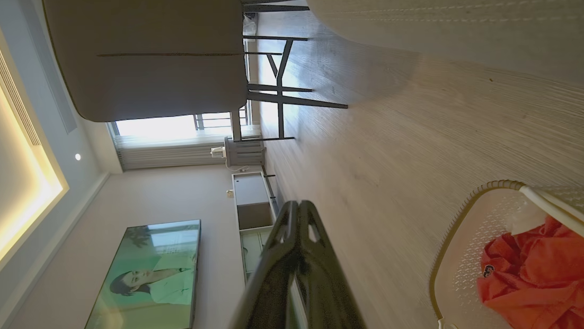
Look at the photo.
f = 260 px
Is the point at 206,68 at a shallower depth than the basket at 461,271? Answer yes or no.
no
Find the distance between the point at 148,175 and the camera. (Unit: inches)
about 145.9 inches
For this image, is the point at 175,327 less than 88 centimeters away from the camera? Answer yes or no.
no
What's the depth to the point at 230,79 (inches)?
about 36.2 inches
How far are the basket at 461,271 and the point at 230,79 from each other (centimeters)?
about 85.1 centimeters
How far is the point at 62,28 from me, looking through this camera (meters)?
about 0.676 meters
